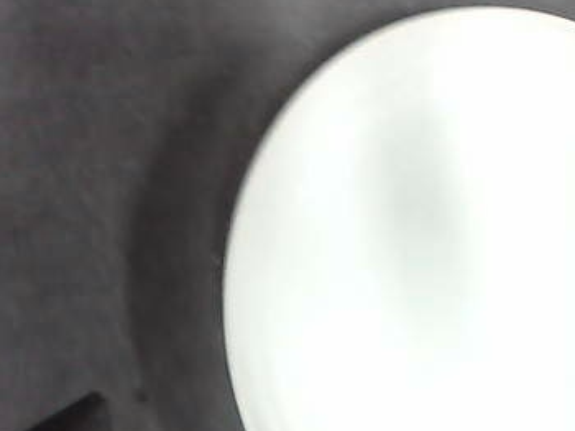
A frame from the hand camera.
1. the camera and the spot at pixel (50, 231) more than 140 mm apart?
yep
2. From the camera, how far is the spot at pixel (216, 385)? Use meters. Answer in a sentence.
The spot at pixel (216, 385) is at a depth of 0.242 m.
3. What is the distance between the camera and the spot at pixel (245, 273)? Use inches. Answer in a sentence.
Looking through the camera, the spot at pixel (245, 273) is about 9.0 in away.
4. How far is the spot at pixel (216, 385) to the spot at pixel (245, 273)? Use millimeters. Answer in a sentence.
The direct distance between the spot at pixel (216, 385) and the spot at pixel (245, 273) works out to 41 mm.
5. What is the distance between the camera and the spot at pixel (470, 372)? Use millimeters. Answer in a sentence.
The depth of the spot at pixel (470, 372) is 250 mm.
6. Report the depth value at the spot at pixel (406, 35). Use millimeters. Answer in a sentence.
The estimated depth of the spot at pixel (406, 35) from the camera is 252 mm.
